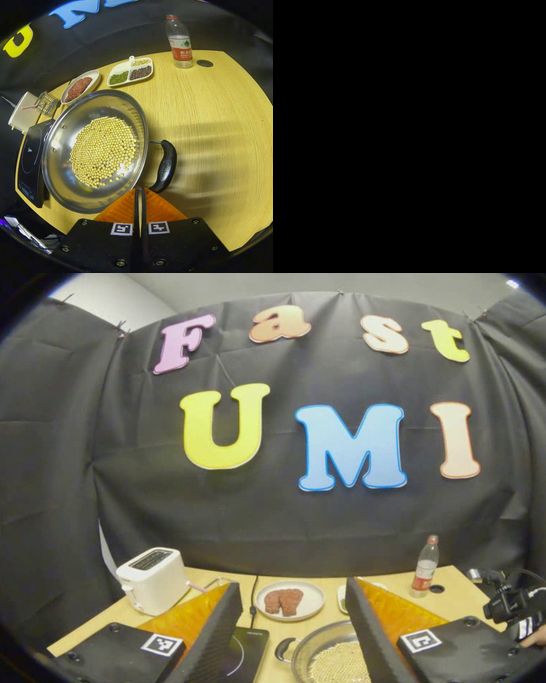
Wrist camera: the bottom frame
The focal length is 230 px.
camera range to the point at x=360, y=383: 69 centimetres
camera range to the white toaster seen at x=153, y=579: 54 centimetres
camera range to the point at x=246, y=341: 76 centimetres
